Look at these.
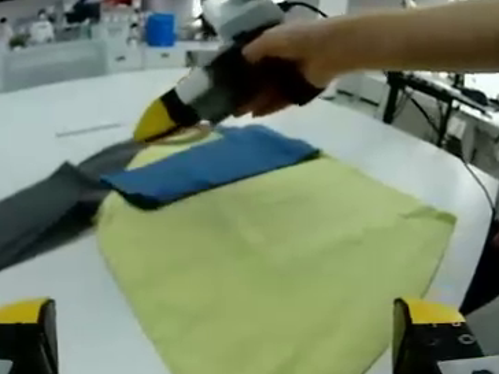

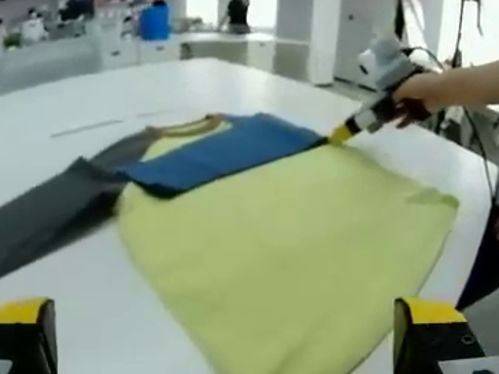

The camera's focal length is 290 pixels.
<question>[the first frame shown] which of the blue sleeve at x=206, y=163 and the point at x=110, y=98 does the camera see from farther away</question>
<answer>point at x=110, y=98</answer>
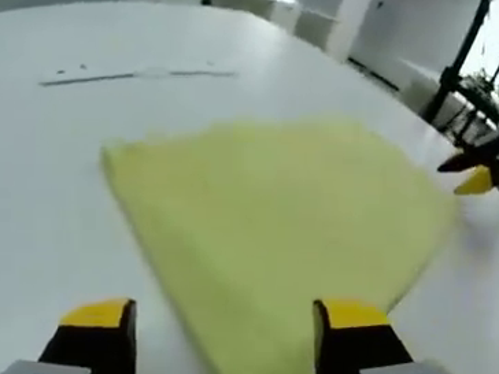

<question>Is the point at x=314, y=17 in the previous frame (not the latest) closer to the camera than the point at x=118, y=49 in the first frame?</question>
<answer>No.</answer>
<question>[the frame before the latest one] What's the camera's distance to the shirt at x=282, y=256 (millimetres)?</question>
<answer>248</answer>
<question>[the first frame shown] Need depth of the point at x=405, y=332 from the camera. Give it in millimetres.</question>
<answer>84</answer>
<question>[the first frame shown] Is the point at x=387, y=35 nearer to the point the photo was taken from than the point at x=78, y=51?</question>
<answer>Yes.</answer>
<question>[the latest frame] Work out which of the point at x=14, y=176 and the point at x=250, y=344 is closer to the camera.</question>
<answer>point at x=250, y=344</answer>
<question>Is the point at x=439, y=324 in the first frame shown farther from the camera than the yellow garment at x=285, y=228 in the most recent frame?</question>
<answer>No.</answer>
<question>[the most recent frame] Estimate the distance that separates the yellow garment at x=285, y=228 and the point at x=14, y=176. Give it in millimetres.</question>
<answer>213</answer>
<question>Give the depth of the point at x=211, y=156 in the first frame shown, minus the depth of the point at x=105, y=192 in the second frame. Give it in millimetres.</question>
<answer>111</answer>
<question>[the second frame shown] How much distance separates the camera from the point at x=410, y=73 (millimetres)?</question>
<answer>372</answer>
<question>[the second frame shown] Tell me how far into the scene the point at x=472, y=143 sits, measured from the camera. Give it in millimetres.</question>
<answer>1572</answer>
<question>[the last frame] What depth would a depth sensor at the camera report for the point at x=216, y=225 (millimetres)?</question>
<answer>196</answer>
